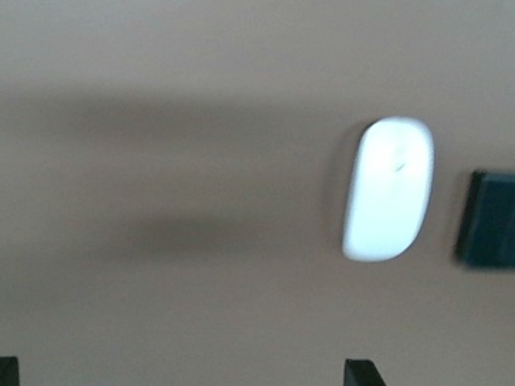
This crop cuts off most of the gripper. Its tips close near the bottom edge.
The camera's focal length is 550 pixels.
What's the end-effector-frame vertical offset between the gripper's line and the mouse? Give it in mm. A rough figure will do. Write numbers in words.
Up by nineteen millimetres.
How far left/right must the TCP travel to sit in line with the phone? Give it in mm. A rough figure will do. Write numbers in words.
Right by two hundred fifty millimetres.
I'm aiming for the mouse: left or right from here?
Right.
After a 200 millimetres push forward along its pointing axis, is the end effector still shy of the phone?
Yes.
